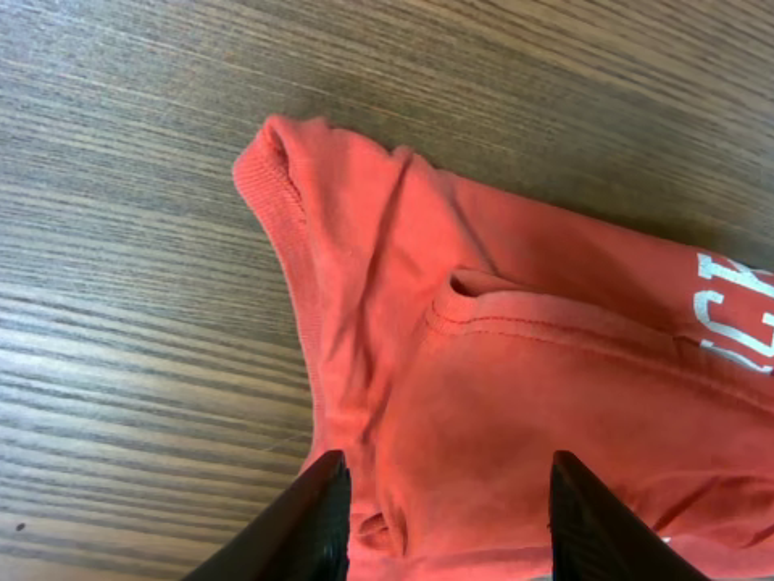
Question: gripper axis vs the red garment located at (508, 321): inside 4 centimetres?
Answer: yes

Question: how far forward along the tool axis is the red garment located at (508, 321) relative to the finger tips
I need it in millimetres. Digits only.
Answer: 79

